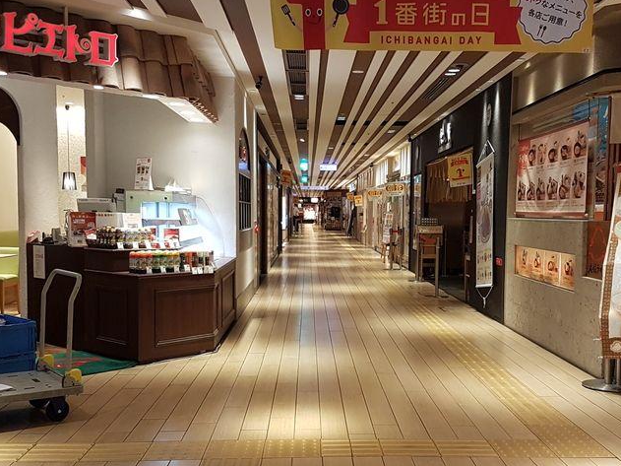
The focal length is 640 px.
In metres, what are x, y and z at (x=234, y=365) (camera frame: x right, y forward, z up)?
(-0.76, 6.45, -1.34)

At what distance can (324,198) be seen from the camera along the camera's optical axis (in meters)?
57.1

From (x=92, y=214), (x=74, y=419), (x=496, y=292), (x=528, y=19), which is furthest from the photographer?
(x=496, y=292)

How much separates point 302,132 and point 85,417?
11.3 metres

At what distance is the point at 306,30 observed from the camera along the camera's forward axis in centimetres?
404

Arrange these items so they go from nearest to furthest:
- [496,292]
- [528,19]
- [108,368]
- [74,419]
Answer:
[528,19], [74,419], [108,368], [496,292]

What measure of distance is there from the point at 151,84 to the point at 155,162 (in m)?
2.54

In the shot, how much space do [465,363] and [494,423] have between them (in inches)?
76.2

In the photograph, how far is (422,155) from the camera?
14.3 meters

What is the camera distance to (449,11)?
398cm

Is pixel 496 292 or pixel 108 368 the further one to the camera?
pixel 496 292

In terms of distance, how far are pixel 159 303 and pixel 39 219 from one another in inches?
120

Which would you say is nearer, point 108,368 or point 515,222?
point 108,368

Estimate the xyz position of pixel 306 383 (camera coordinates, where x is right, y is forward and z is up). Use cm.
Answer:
(-3, 575, -137)

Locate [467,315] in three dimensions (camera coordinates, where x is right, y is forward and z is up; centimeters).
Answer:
(242, 962, -127)

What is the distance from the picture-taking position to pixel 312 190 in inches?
2186

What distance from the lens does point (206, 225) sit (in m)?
8.81

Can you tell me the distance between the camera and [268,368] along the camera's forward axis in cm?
629

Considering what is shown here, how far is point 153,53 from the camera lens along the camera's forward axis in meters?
6.38

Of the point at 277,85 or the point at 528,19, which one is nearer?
the point at 528,19

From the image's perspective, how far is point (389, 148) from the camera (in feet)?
62.0

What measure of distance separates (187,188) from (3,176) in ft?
12.8

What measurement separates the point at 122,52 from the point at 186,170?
9.07ft
